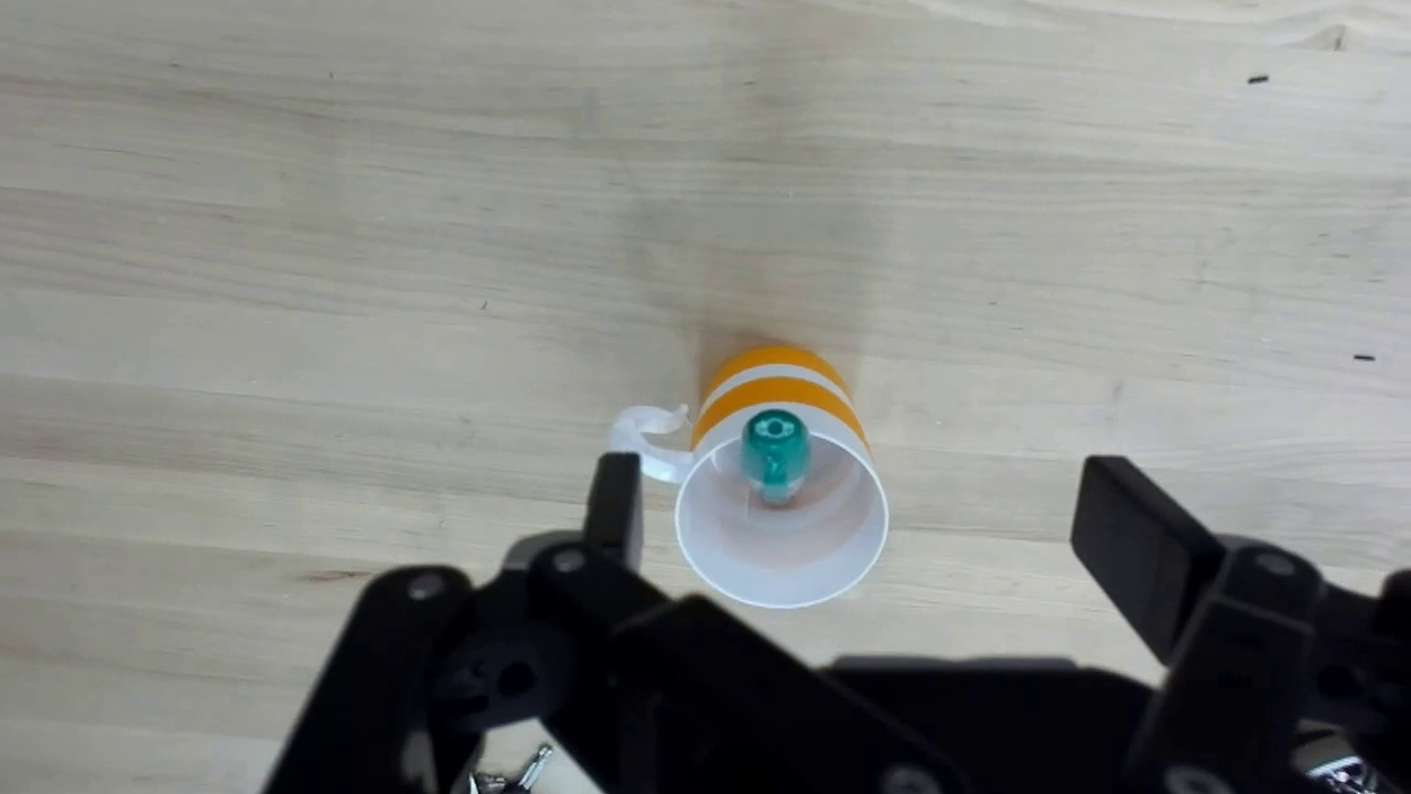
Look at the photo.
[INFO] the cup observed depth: 31.7 cm.
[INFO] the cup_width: 7.4 cm.
